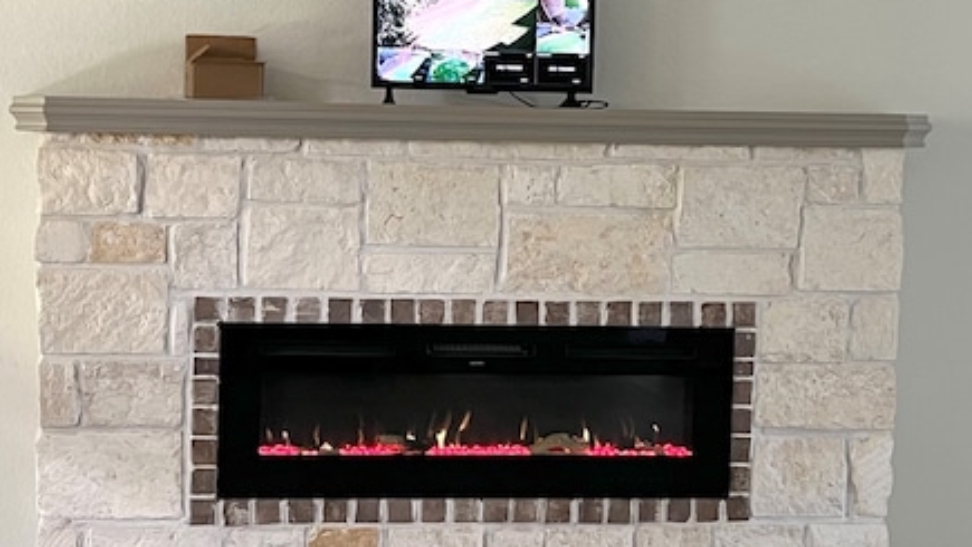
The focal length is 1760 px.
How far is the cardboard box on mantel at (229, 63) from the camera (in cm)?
400.8
